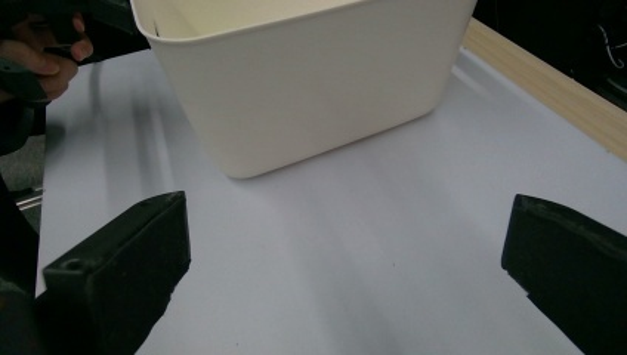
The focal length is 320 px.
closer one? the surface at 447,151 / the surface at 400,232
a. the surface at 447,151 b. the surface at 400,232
b. the surface at 400,232
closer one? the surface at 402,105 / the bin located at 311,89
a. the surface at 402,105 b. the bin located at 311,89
b. the bin located at 311,89
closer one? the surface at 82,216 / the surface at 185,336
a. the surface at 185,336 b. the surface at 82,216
a. the surface at 185,336
